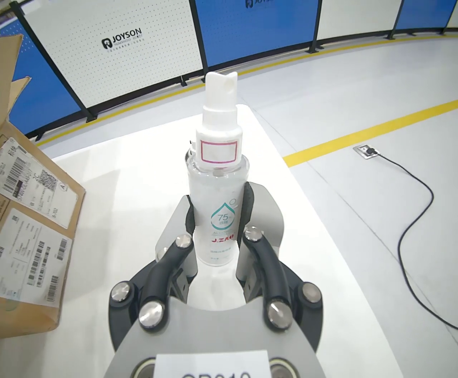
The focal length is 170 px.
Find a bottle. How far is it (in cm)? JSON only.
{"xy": [218, 168], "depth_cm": 9.0}
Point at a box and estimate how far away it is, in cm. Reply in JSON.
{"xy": [40, 200], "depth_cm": 24.0}
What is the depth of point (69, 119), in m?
1.919
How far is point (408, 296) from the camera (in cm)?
58.9
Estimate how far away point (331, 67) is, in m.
1.824
